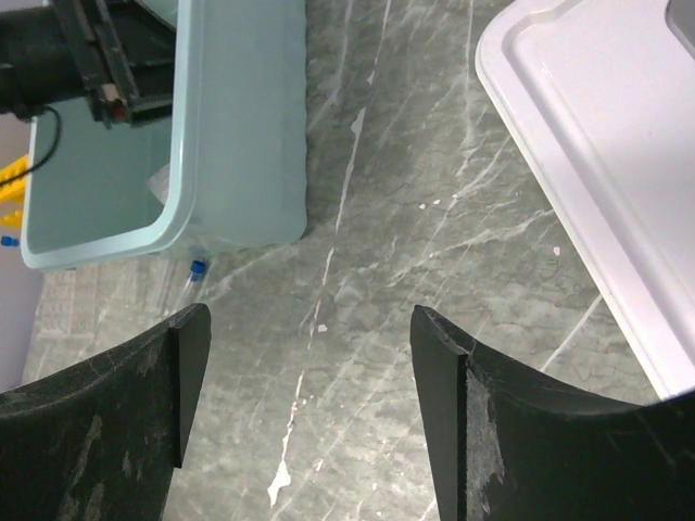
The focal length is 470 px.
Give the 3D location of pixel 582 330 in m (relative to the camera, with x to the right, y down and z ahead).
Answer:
(0.131, 0.039, 0.268)

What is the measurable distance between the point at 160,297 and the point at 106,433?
0.45 meters

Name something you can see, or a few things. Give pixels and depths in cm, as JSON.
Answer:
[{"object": "white tray", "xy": [597, 163], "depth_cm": 26.1}]

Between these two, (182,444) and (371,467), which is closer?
(182,444)

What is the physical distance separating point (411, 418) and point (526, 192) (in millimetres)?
165

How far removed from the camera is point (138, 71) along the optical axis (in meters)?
0.29

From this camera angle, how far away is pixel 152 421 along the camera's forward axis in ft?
0.32

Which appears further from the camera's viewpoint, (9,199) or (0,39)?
(9,199)

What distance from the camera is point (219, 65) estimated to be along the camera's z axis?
0.29 metres

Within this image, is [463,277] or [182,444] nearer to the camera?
[182,444]

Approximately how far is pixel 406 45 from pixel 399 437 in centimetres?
28.5

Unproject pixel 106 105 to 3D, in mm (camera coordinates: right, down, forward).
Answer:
(-150, -97, 285)

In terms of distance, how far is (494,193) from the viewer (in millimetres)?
305

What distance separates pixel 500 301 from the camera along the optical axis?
0.29m

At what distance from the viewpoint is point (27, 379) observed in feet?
2.16

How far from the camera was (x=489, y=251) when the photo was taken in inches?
11.92

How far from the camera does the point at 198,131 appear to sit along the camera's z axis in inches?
10.52

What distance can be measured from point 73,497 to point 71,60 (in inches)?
11.30
